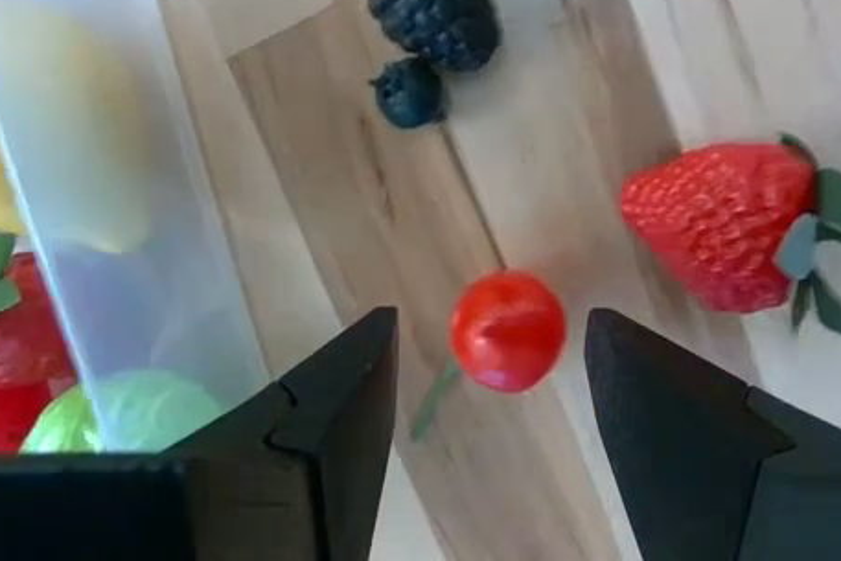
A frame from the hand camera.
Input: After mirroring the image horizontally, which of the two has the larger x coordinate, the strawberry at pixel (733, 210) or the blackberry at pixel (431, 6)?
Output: the blackberry
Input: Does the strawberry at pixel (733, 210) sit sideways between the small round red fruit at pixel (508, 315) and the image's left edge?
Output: no
